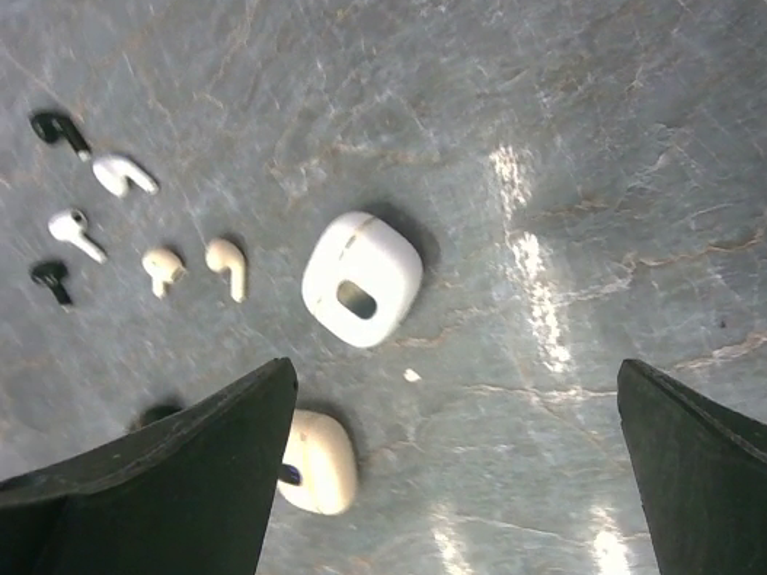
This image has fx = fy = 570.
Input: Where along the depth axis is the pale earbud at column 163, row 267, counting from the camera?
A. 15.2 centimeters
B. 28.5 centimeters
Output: B
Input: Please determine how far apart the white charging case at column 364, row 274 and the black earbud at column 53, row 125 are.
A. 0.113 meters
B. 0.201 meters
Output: B
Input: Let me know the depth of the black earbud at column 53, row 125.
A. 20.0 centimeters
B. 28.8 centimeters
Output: B
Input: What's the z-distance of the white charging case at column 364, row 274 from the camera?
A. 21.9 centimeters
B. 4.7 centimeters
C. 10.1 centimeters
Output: A
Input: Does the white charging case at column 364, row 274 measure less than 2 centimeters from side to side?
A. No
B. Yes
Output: A
